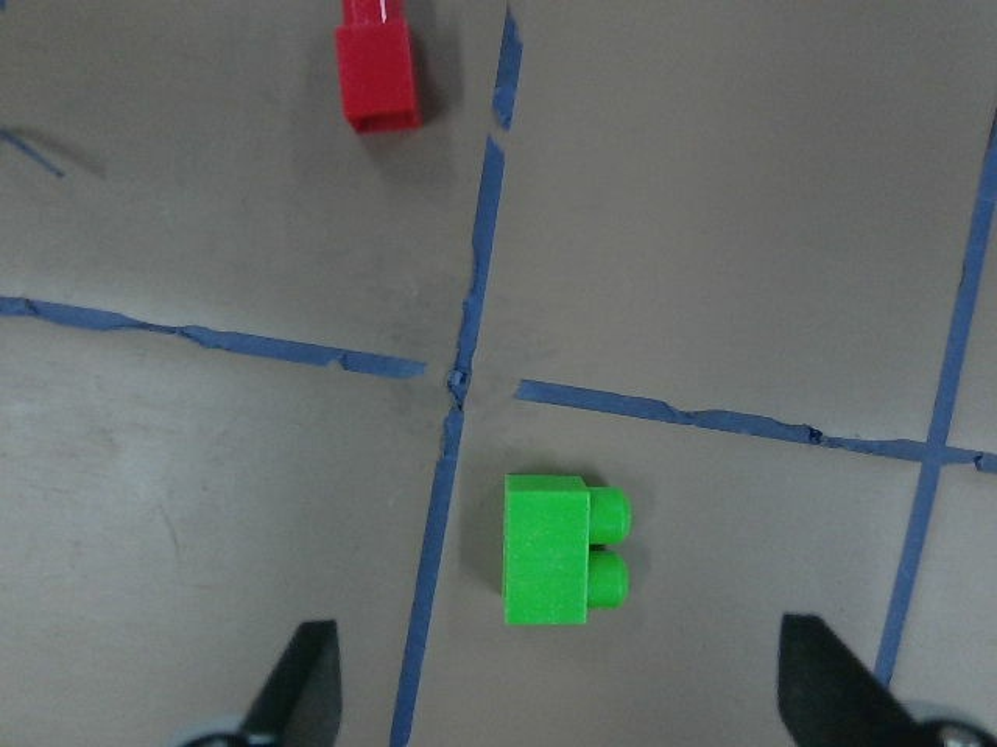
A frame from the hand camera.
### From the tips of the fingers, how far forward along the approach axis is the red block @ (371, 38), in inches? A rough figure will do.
6 inches.

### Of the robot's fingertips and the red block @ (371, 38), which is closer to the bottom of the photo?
The robot's fingertips.

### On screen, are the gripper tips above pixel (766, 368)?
No.

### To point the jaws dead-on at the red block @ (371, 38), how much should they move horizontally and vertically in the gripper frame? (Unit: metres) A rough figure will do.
0.07 metres to the left / 0.18 metres up.

